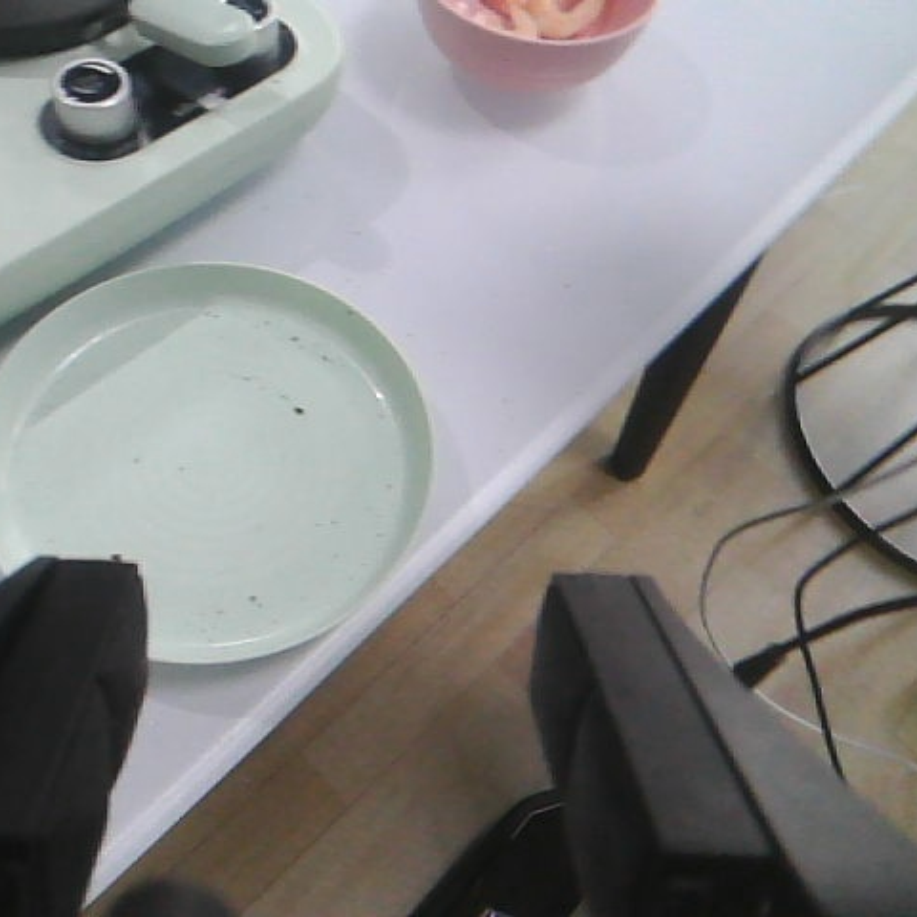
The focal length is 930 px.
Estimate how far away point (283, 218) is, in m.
0.472
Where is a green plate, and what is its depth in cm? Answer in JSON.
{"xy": [207, 425], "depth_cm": 40.0}
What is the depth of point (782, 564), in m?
1.241
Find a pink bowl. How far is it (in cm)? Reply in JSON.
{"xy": [509, 62], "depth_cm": 48.4}
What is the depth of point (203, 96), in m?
0.425
